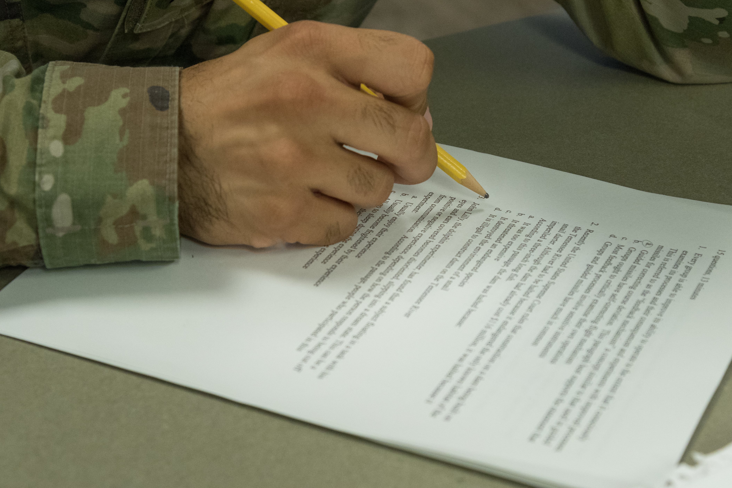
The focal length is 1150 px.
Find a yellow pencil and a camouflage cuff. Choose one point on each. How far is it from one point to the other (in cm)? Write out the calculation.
Yellow pencil: pixel (277, 22), depth ≈ 53.5 cm
Camouflage cuff: pixel (107, 165), depth ≈ 48.3 cm
Gap across the image ≈ 9.5 cm
Depth gap = 53.5 - 48.3 = 5.2 cm
Distance = √(gap across the image² + depth gap²) = √(9.5² + 5.2²) = 10.8 cm
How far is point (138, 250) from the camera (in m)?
0.49
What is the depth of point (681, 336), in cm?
45.1
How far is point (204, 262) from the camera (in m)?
0.50
